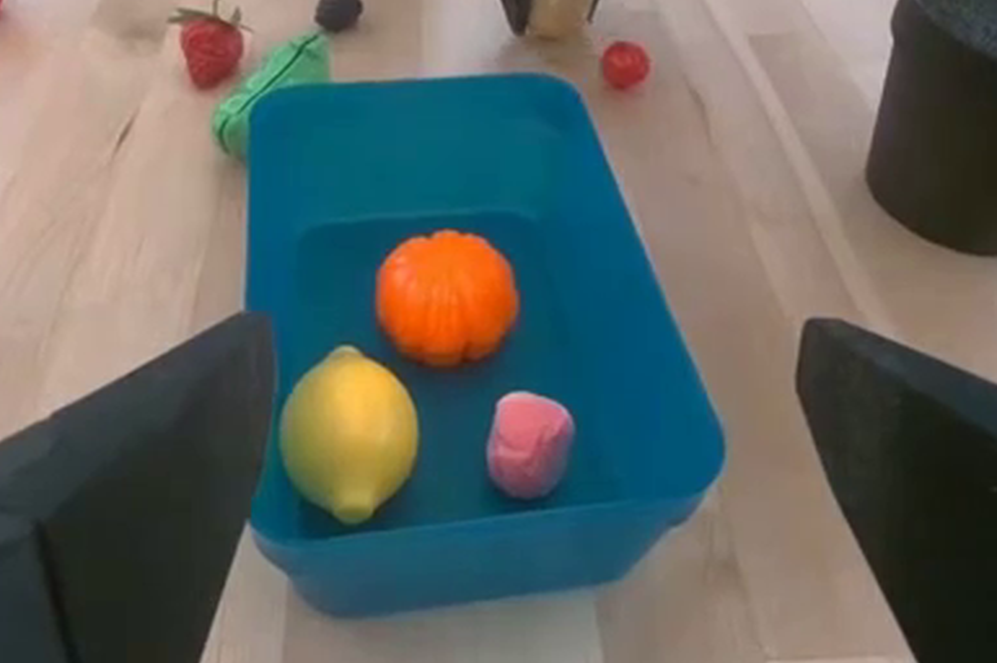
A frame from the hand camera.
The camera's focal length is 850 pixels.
Query: What does the lemon @ (348, 431) measure across?
Result: 0.044 m
Query: the orange toy @ (451, 293), width
Result: 0.052 m
